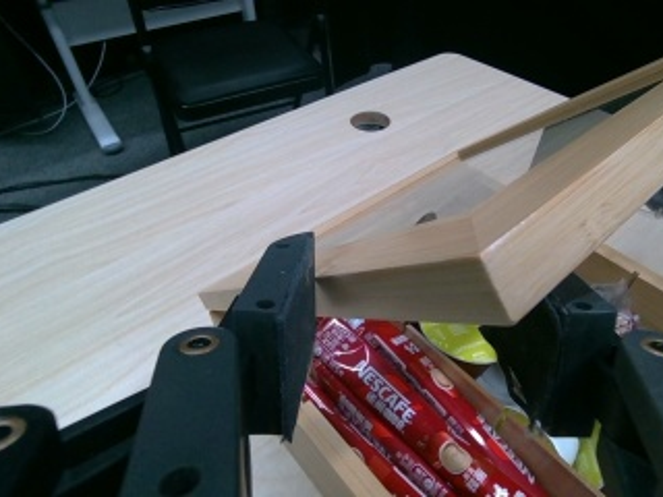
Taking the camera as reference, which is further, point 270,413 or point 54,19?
point 54,19

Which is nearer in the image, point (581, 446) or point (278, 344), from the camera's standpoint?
point (278, 344)

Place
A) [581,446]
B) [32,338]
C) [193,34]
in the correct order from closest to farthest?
[581,446], [32,338], [193,34]

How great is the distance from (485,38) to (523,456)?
4.301ft

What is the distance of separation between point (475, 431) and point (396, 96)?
0.488 m

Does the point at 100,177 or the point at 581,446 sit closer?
the point at 581,446

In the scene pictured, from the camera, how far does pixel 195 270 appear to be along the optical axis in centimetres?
38.8

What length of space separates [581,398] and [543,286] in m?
0.021

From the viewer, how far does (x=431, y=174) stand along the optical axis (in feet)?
1.098

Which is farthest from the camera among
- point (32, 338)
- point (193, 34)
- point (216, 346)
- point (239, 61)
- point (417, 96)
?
point (193, 34)

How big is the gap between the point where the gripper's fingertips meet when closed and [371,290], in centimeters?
1.8

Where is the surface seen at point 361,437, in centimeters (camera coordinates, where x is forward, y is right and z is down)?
(21.6, 1.5, 9.1)

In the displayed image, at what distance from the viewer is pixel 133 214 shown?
0.444 m

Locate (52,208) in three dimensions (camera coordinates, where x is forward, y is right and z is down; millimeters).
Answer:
(456, -269, -39)

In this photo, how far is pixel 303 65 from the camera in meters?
1.149

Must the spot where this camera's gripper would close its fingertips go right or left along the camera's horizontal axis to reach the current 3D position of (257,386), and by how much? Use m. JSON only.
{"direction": "left", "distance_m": 0.031}

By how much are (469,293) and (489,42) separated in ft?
4.526

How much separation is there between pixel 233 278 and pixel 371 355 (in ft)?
0.311

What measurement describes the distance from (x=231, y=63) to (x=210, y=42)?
0.157 meters

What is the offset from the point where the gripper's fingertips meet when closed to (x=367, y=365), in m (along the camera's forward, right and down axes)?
(0.114, 0.000, 0.052)

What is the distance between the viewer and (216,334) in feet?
0.243

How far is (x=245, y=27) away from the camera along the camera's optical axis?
1.337 meters

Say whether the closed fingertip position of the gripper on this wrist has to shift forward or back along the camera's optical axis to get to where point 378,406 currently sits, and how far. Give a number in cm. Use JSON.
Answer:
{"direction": "forward", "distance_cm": 10.3}

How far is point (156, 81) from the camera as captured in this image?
1113 millimetres

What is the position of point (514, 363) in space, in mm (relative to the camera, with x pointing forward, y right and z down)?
(90, 38, 24)

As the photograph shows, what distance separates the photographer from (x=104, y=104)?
1.927 m

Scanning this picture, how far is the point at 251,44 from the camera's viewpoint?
125.3cm
